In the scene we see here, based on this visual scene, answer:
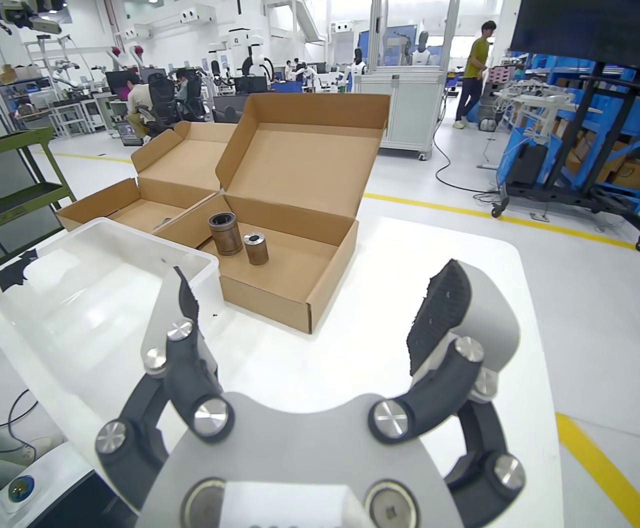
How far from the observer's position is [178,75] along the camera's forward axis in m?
3.142

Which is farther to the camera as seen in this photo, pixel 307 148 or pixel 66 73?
pixel 66 73

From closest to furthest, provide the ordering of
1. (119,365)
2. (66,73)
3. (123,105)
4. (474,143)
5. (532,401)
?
(532,401), (119,365), (474,143), (123,105), (66,73)

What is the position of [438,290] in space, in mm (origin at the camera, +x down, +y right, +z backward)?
(15, 50, -94)

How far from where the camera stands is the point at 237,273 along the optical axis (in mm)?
427

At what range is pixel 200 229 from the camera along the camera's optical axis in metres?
0.486

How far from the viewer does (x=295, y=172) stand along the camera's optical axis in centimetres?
49.3

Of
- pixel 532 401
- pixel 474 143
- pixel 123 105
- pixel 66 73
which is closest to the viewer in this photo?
pixel 532 401

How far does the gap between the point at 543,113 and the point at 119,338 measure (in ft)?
8.323

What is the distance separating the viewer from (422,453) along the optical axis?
50mm

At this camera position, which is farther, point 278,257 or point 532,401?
point 278,257

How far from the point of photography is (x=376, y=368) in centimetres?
28.6

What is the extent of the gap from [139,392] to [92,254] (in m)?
0.489

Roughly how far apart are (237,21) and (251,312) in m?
6.373

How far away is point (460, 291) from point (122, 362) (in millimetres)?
410

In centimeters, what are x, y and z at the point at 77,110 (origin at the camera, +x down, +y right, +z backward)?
(-246.4, -410.0, -386.8)

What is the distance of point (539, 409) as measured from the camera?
23.3 cm

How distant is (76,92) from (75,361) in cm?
593.1

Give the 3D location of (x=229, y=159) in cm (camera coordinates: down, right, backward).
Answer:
(-20.3, -18.2, -52.2)

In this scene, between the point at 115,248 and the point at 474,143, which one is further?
the point at 474,143

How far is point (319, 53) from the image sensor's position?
17.092 ft

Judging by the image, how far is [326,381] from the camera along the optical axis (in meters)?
0.278

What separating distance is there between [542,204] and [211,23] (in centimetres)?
629.6
